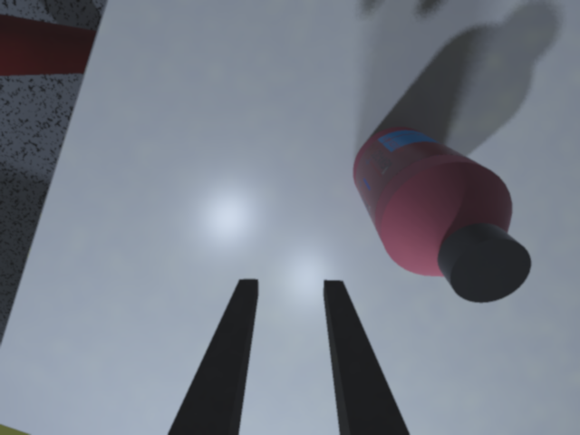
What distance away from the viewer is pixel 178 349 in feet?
1.112

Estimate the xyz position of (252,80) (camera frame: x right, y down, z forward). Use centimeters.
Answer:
(-2.6, -9.7, 22.4)

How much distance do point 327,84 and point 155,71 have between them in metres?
0.121

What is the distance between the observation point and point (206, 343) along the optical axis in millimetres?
334

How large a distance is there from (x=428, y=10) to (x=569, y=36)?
9.5cm

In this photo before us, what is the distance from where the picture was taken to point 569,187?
0.251 metres

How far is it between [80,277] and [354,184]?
26.8 cm

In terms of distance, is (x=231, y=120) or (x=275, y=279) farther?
(x=275, y=279)

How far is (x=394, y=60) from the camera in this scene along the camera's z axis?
0.709 feet

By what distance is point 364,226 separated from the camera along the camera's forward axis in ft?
0.887

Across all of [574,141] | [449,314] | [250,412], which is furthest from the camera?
[250,412]

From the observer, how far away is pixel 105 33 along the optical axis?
0.214m

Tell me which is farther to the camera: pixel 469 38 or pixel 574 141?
pixel 574 141

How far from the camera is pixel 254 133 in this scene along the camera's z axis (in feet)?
0.787

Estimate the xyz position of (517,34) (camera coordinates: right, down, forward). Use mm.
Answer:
(149, -119, 208)

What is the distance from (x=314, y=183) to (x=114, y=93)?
16.1 centimetres

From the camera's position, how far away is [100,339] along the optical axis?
33.6cm

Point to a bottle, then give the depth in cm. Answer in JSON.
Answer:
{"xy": [440, 214], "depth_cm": 13.9}
